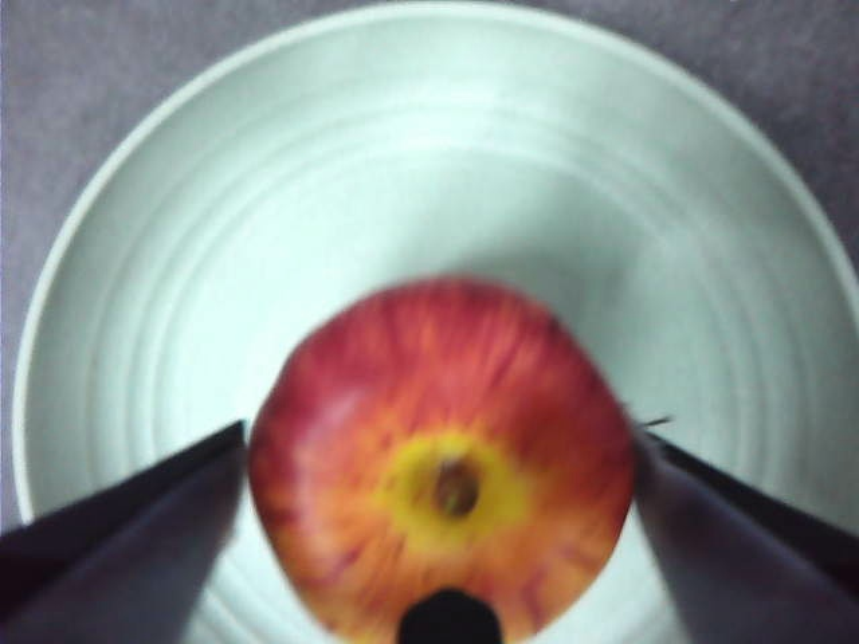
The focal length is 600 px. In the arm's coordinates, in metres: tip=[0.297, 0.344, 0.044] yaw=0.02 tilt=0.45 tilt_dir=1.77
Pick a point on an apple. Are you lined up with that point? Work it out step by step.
Apple: pixel (443, 458)
Where the gripper would land: (439, 437)
Offset right in the image ≈ 0.004 m
Offset up in the image ≈ 0.002 m
Image right, in the arm's axes = (cos(yaw), sin(yaw)) = (cos(0.02), sin(0.02)) = (1.000, 0.020)
Image up, in the arm's axes = (-sin(yaw), cos(yaw)) = (-0.020, 1.000)
Move = offset right × image right + offset up × image up = 0.004 × (1.000, 0.020) + 0.002 × (-0.020, 1.000) = (0.004, 0.002) m
Goal = tip + move = (0.297, 0.344) + (0.004, 0.002) = (0.301, 0.346) m
Distance to move = √(0.004² + 0.002²) = 0.004 m
Lined up (within 0.02 m)? 0.004 < 0.02, so yes
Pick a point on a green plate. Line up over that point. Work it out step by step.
Green plate: pixel (443, 176)
Where the gripper would land: (439, 437)
Offset right in the image ≈ -0.002 m
Offset up in the image ≈ 0.066 m
Image right, in the arm's axes = (cos(yaw), sin(yaw)) = (cos(0.02), sin(0.02)) = (1.000, 0.020)
Image up, in the arm's axes = (-sin(yaw), cos(yaw)) = (-0.020, 1.000)
Move = offset right × image right + offset up × image up = -0.002 × (1.000, 0.020) + 0.066 × (-0.020, 1.000) = (-0.003, 0.066) m
Goal = tip + move = (0.297, 0.344) + (-0.003, 0.066) = (0.294, 0.410) m
Distance to move = √((-0.003)² + 0.066²) = 0.066 m
Lined up to begin with (within 0.02 m)? 0.066 ≥ 0.02, so no
